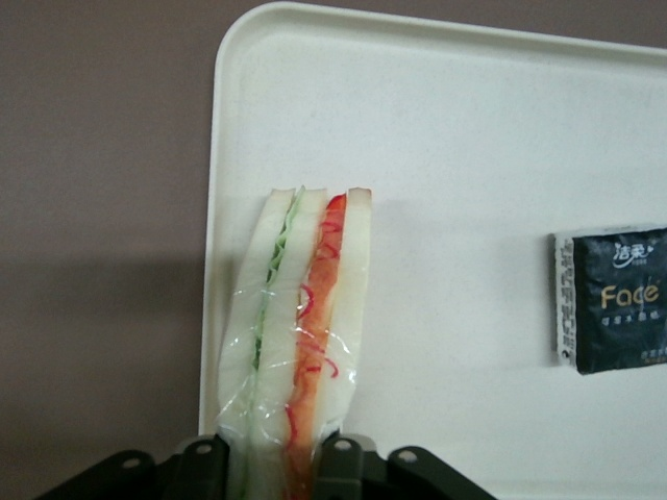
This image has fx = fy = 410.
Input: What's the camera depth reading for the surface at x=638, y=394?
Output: 242 mm
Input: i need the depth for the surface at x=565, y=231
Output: 227 mm
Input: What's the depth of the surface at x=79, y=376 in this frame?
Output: 210 mm
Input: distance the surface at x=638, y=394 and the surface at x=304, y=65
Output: 271 mm
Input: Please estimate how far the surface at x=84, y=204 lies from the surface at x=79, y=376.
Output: 90 mm
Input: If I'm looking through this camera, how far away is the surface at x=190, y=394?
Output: 216 mm
